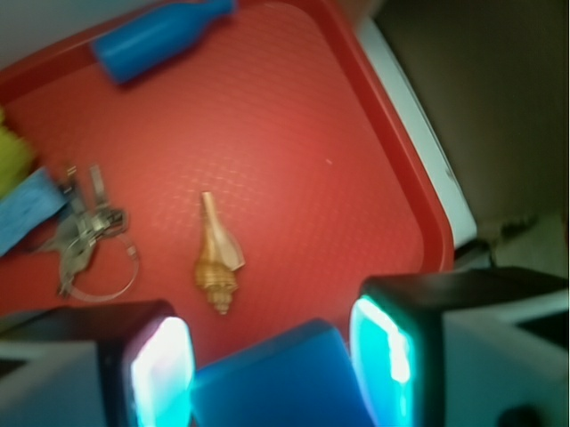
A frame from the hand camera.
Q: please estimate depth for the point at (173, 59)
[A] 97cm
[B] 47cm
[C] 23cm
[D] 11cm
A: [C]
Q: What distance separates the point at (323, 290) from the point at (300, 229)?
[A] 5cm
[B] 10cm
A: [A]
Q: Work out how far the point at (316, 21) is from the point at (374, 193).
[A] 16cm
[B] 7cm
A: [A]
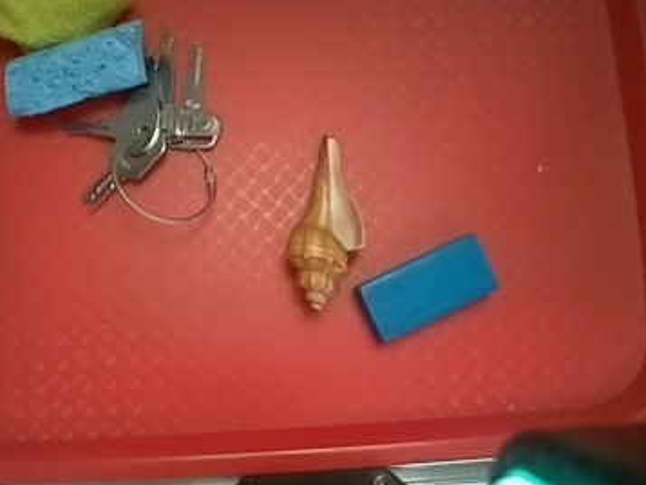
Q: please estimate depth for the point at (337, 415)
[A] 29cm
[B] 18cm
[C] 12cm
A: [A]
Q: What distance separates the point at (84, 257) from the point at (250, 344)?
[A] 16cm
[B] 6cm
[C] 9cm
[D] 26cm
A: [C]
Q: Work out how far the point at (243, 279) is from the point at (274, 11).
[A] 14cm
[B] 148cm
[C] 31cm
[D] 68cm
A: [A]
